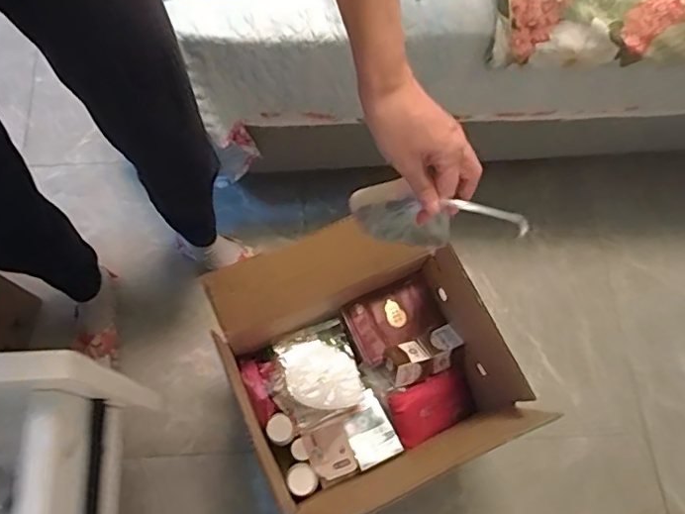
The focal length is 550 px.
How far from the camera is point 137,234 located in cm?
112.0

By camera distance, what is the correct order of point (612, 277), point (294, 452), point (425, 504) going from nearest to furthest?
point (294, 452) < point (425, 504) < point (612, 277)

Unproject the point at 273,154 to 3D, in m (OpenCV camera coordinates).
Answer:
(-0.123, -0.181, 0.967)

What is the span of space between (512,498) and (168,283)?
29.98 inches

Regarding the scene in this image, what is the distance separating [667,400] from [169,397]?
3.020ft

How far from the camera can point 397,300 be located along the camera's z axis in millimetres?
953

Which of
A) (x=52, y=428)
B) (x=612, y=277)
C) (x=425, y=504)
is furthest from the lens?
(x=612, y=277)

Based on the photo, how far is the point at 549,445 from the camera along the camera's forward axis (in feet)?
3.47

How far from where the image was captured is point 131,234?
1116 millimetres

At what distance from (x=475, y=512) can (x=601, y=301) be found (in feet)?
1.55

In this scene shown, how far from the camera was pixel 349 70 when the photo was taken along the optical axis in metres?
0.78

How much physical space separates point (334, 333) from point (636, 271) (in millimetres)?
635

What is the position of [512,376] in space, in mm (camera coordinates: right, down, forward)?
(222, 158, 755)

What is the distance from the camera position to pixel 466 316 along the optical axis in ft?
2.77

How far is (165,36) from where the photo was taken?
557mm

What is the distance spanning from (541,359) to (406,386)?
1.116 ft

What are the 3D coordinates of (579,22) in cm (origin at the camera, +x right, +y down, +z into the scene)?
(30.1, -30.0, 73.6)

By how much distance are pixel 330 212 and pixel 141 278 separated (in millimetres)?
415

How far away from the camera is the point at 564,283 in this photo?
45.33 inches

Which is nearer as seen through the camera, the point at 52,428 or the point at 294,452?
the point at 52,428

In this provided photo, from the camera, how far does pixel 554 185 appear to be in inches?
46.79

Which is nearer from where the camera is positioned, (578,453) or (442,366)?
(442,366)

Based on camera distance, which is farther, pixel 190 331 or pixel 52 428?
pixel 190 331
